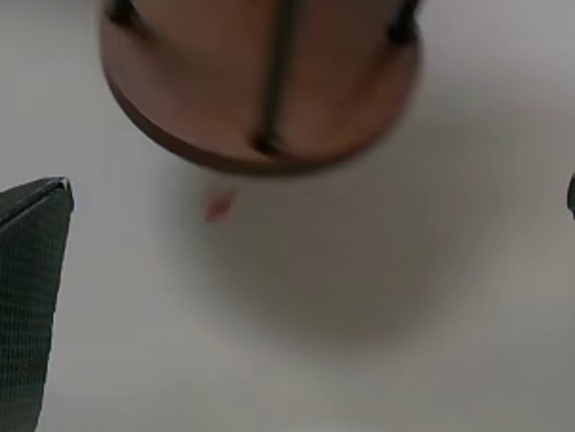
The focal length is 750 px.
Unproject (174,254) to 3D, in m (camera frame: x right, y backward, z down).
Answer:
(-0.040, -0.267, 0.013)

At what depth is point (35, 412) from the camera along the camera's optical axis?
83mm

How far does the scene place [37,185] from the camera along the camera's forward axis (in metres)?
0.093

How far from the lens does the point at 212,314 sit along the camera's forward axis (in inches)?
10.28

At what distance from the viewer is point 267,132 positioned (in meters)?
0.198

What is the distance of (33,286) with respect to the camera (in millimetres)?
84

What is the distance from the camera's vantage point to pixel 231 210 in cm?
27.5

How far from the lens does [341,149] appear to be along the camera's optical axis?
0.203 meters

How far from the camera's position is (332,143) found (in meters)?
0.203

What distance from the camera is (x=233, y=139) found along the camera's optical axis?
0.199 m
